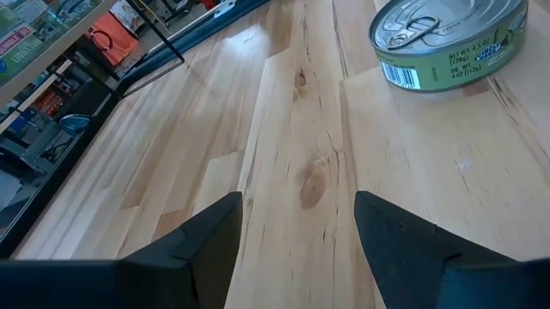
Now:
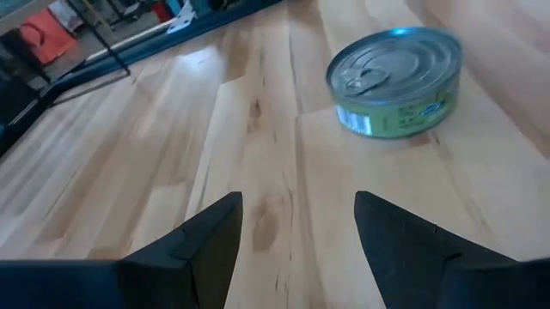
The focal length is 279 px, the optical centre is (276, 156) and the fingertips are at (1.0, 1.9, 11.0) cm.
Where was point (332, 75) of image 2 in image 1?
[376, 31]
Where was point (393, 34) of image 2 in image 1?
out of view
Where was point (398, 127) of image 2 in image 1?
[450, 76]
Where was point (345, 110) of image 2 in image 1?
[390, 65]
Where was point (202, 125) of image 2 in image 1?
[250, 99]
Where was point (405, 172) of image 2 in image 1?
[459, 123]
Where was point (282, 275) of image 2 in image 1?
[329, 228]
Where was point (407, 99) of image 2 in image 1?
[459, 43]
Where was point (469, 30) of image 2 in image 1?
out of view
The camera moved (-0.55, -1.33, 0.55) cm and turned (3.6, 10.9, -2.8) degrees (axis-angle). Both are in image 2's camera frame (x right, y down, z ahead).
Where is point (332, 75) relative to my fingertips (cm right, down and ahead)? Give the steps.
Match in image 1: (376, 31)
Lens distortion: small
Without the rotation = (376, 31) rotated by (-3.6, -10.9, 2.8) degrees = (323, 60)
Shift in y = 60 - 75 = -15 px
Pixels from centre = 60 - 156 = -96 px
Depth = (focal length × move down - pixels from centre × move ahead) / shift = (279 × (-1.33) - (-96) × 0.55) / (-15) = (-371.07 - (-52.8)) / (-15) = -318.27 / (-15) = 21.2 cm
Right of the camera = (x - centre x) × depth / focal length = (332 - 276) × 21.2 / 279 = 4.3 cm
Down from the camera = (y - centre y) × depth / focal length = (75 - 156) × 21.2 / 279 = -6.2 cm
Offset = (right, down, depth) - fingertips = (4.3, -6.2, 21.2) - (1.0, 1.9, 11.0) = (3.3, -8.1, 10.2) cm
Between the fingers? no
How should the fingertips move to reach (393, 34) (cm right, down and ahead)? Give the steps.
Match in image 1: out of view, so can't triangulate
Depth ≈ 20.2 cm
Right of the camera = (x - centre x) × depth / focal length = (393 - 276) × 20.2 / 279 = 8.5 cm
Down from the camera = (y - centre y) × depth / focal length = (34 - 156) × 20.2 / 279 = -8.8 cm
Offset = (right, down, depth) - fingertips = (8.5, -8.8, 20.2) - (1.0, 1.9, 11.0) = (7.5, -10.7, 9.2) cm
Between the fingers? no
